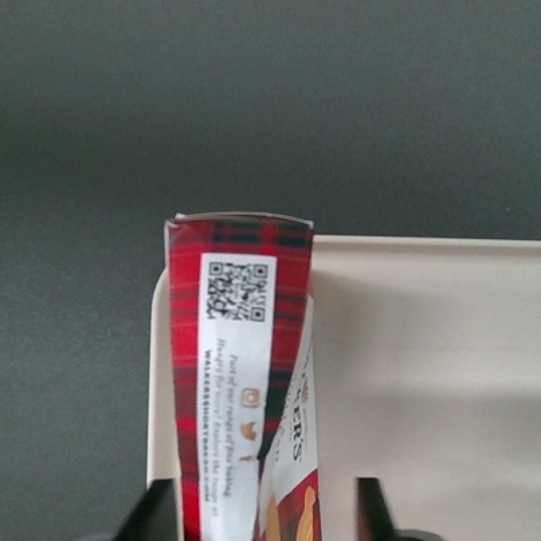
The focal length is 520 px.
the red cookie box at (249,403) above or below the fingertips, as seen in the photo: Above.
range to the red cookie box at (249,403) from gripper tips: 4.6 centimeters.
